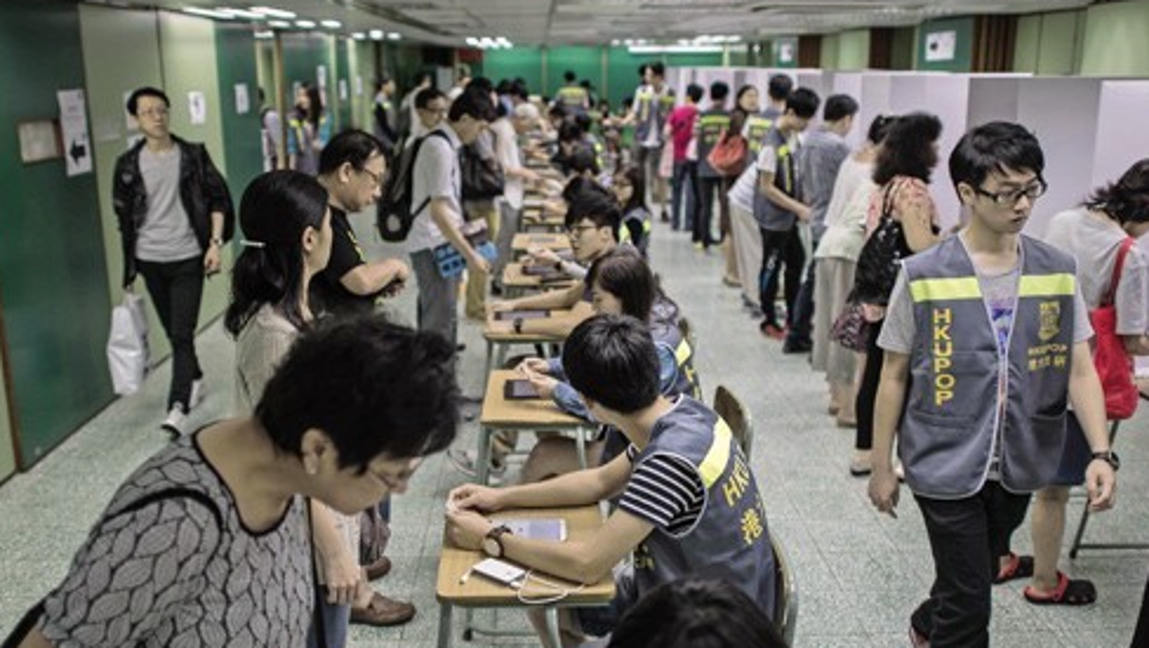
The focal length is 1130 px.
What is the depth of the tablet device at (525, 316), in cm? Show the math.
Edges: (492, 318), (550, 315)
Physical span ≈ 25.9 cm
Span in pixels = √((550 − 492)² + (318 − 315)²) = 58 px
Distance = focal length × physical span ÷ span in pixels = 1130 × 25.9 ÷ 58 = 504.6 cm
